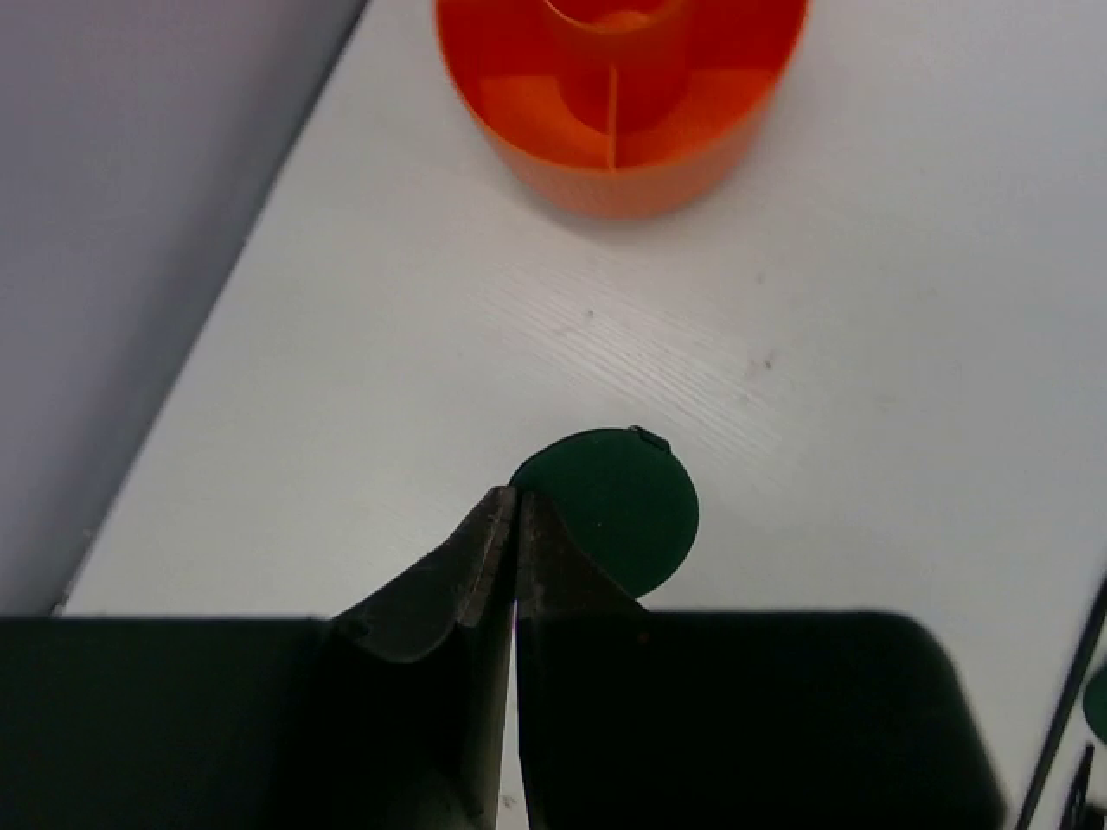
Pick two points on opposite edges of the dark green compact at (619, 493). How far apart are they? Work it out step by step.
Physical span ≈ 4.0 cm
Edges: (564, 439), (686, 557)
Span in pixels = √((686 - 564)² + (557 - 439)²) = 170 px
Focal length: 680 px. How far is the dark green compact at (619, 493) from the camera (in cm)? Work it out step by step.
Depth = focal length · physical span / span in pixels = 680 · 4.0 / 170 = 16.0 cm
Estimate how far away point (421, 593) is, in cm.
8.7
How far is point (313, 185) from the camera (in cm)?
37.5
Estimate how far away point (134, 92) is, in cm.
31.9
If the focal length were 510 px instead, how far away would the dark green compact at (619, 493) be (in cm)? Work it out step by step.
Depth = focal length · physical span / span in pixels = 510 · 4.0 / 170 = 12.0 cm
